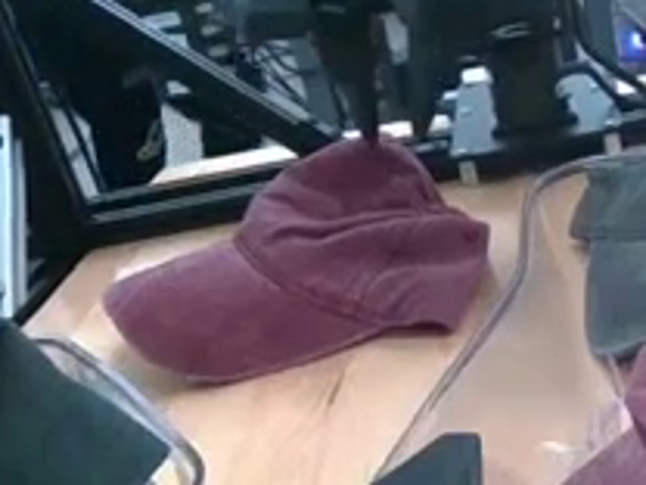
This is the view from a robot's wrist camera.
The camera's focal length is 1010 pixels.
distance from camera to pixel (187, 421): 54 cm
pixel (122, 296) depth value: 60 cm
pixel (85, 464) range from camera: 28 cm
how much farther pixel (330, 216) is than pixel (576, 365): 15 cm
straight-line distance pixel (122, 296) to pixel (330, 216): 12 cm
